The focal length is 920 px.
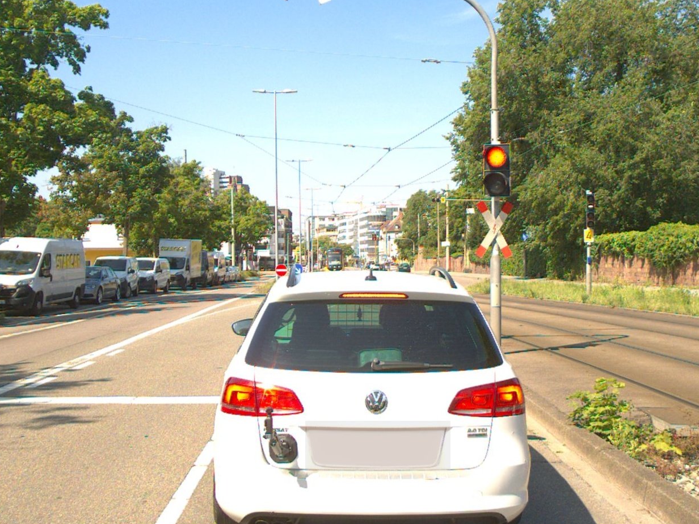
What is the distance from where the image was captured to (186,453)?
24.2 ft

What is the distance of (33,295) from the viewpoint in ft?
98.3

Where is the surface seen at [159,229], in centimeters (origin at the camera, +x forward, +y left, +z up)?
(6510, 1346, 219)

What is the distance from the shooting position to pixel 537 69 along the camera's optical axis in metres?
55.1

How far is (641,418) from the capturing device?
811 centimetres

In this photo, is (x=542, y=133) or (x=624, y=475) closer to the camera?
(x=624, y=475)

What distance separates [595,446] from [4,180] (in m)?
30.5

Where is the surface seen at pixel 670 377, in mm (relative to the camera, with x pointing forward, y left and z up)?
(10674, -3751, -1289)

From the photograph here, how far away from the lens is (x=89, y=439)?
790 centimetres

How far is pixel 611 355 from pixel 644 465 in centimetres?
705

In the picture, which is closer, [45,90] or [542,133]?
[45,90]

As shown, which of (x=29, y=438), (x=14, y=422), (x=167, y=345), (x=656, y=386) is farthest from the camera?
(x=167, y=345)

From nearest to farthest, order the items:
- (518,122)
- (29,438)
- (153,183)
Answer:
(29,438), (153,183), (518,122)

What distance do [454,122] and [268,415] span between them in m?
56.4

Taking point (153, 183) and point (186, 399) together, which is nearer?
point (186, 399)

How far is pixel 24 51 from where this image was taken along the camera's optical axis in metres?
33.9

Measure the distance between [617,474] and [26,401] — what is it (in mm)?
6517

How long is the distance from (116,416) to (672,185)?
152 ft

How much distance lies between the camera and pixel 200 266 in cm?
6278

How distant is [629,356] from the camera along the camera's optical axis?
12.8 m

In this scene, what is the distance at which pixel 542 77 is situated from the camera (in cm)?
5517

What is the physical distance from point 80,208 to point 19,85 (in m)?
13.6

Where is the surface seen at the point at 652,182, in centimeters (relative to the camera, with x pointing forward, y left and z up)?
(5082, -1685, 420)
